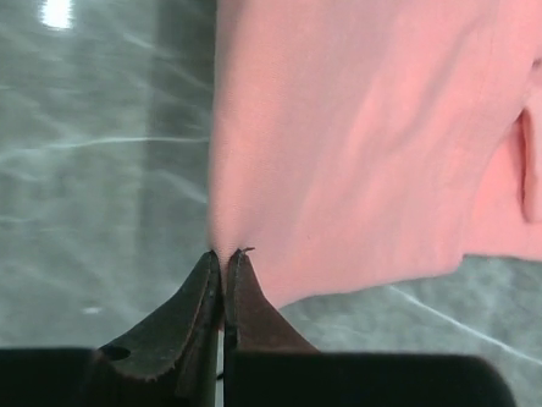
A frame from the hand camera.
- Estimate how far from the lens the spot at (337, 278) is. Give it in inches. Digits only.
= 10.2
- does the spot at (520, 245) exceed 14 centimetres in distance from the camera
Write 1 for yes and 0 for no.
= 1
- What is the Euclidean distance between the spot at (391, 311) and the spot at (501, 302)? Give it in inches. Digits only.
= 2.9
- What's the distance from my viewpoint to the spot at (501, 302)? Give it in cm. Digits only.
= 30.8
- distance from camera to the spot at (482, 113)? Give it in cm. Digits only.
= 26.1
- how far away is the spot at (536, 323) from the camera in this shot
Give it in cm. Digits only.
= 31.7
